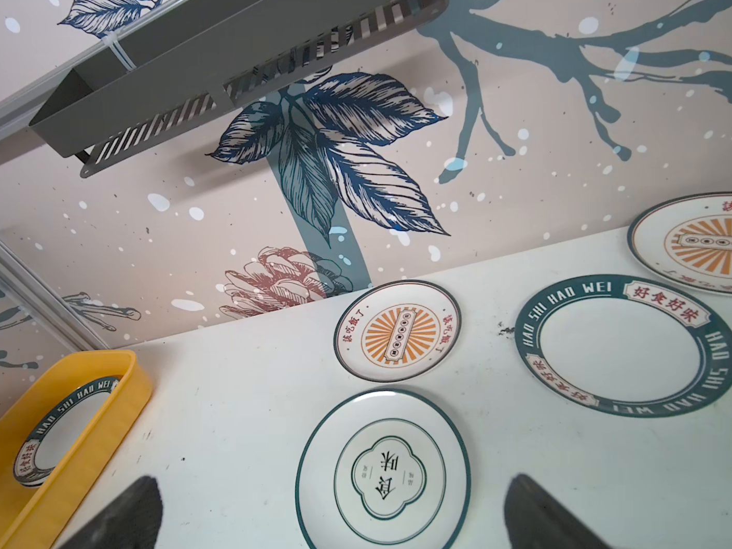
How far must you still advance to be level with the emblem plate at pixel column 381, row 487? Give it in cm. Answer in a sentence.
For the fingertips to be even with the emblem plate at pixel column 381, row 487, the arm must advance 17.3 cm.
Which way is the emblem plate at pixel column 381, row 487 from the fingertips, left or right, and how far? Give it in cm. Answer in a sentence.
The side offset from the fingertips to the emblem plate at pixel column 381, row 487 works out to 5.2 cm to the right.
